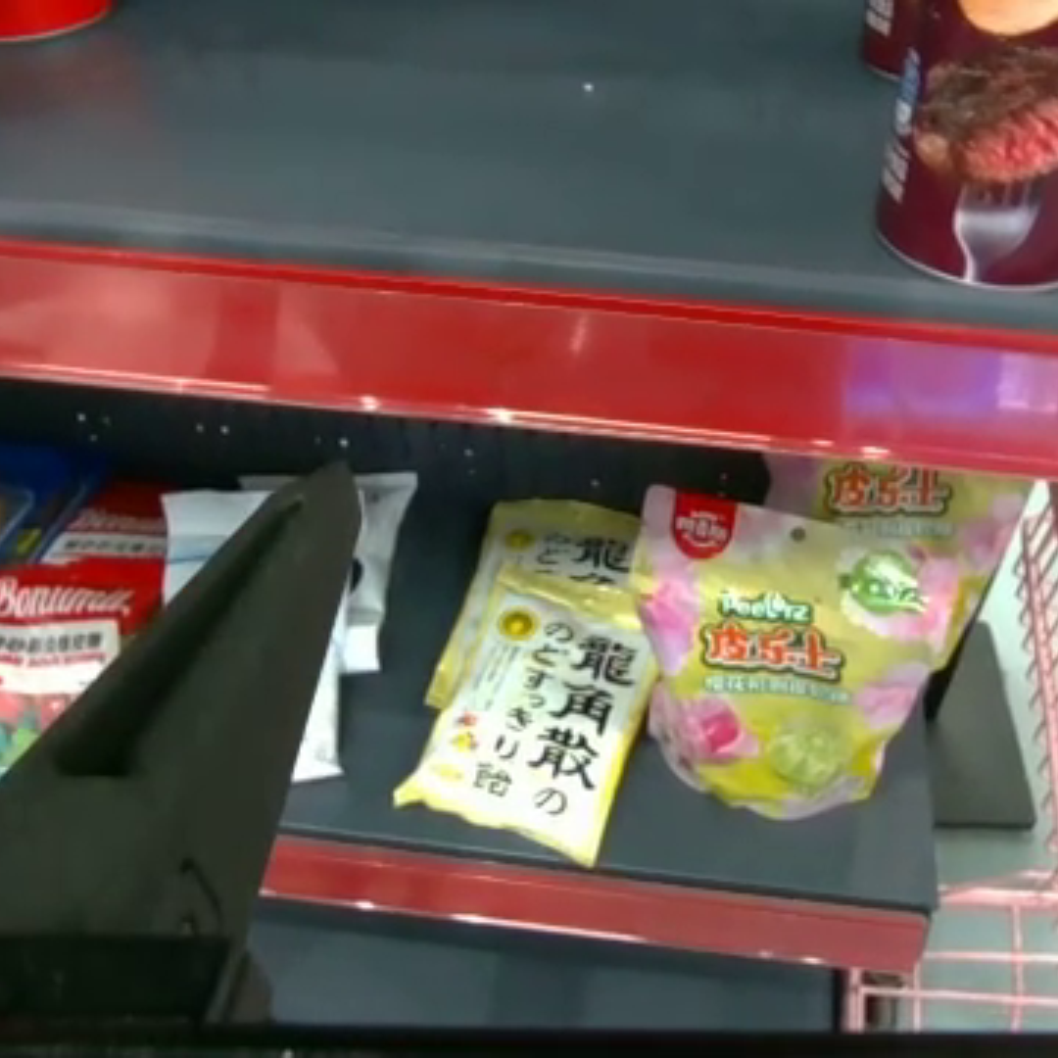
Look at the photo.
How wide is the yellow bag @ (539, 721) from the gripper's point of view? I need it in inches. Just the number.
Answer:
4.6
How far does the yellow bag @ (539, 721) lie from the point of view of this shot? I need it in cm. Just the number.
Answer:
61.9
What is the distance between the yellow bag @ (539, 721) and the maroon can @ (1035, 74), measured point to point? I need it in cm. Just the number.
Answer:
48.2
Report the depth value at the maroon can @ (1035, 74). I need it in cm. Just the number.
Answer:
22.8
